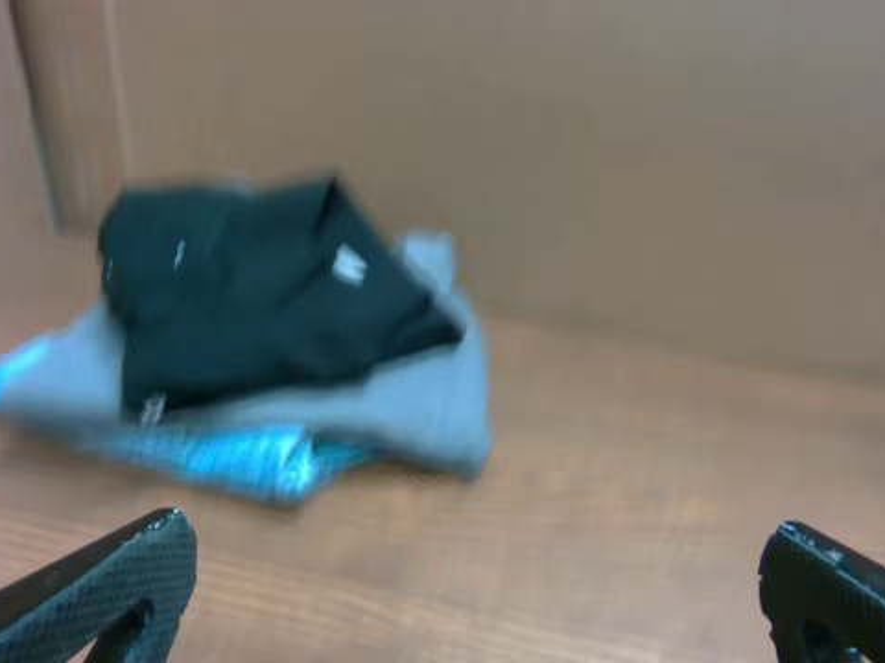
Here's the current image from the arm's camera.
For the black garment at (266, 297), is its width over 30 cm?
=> Nope
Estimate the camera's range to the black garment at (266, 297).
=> 36.5 cm
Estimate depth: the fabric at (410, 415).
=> 36.4 cm
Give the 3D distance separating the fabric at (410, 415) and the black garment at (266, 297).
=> 11.3 cm
